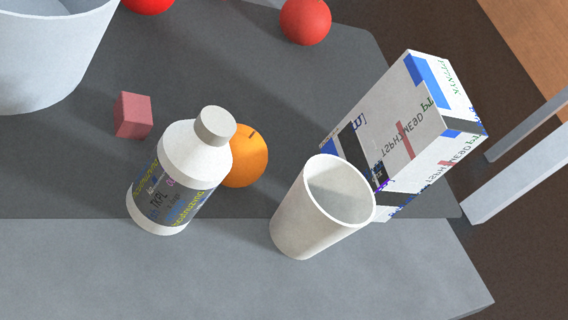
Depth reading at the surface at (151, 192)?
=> 495 millimetres
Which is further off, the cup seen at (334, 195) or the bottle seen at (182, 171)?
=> the cup
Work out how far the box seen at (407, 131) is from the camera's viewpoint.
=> 594 millimetres
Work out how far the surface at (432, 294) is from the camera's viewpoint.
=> 663 millimetres
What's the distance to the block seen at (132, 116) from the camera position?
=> 556 millimetres
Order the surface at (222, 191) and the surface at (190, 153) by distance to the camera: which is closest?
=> the surface at (190, 153)
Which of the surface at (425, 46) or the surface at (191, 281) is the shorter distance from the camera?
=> the surface at (191, 281)
